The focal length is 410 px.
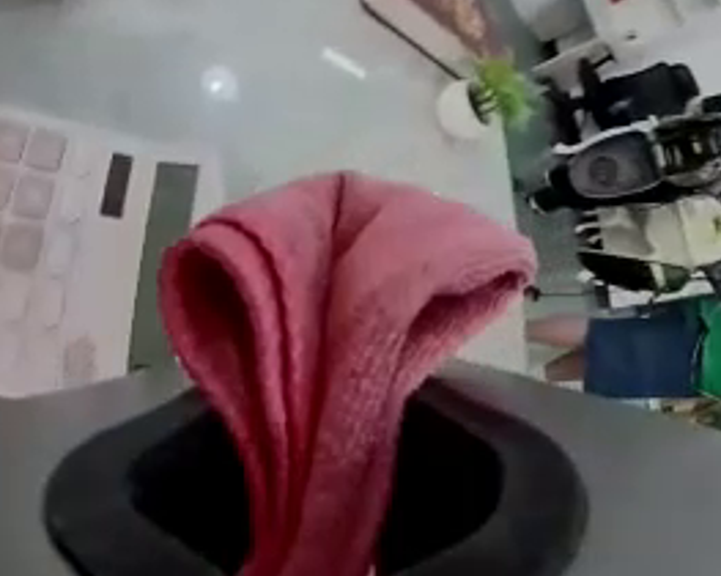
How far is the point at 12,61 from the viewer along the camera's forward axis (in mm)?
143

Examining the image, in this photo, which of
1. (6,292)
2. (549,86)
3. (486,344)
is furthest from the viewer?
(549,86)

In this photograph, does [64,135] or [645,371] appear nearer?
[64,135]

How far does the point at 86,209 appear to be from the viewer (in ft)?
0.514

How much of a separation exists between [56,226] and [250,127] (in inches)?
5.50

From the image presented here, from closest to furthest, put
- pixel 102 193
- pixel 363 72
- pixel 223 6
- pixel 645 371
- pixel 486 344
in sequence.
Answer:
1. pixel 102 193
2. pixel 223 6
3. pixel 363 72
4. pixel 486 344
5. pixel 645 371

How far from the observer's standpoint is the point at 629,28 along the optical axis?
2720mm

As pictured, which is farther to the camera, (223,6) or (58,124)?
(223,6)

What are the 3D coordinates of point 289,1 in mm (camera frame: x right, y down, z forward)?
(-57, -227, 273)

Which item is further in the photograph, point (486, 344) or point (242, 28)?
point (486, 344)

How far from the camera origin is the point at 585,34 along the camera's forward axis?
3.115m

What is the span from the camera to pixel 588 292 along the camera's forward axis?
2.970 meters

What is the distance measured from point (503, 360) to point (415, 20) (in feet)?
1.211

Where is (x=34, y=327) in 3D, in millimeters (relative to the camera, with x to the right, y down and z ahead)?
(-128, 25, 144)

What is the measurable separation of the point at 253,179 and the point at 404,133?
17.7 cm

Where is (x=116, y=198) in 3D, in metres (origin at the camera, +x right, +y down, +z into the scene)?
(-0.108, -0.034, 0.164)

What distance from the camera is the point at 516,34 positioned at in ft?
9.536

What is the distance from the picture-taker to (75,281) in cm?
15.4

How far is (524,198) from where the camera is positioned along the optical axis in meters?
2.428

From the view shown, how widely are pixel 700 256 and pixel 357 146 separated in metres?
3.180

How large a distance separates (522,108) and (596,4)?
11.736 ft

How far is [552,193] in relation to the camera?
2.587 metres

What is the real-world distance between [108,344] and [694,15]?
13.178 feet
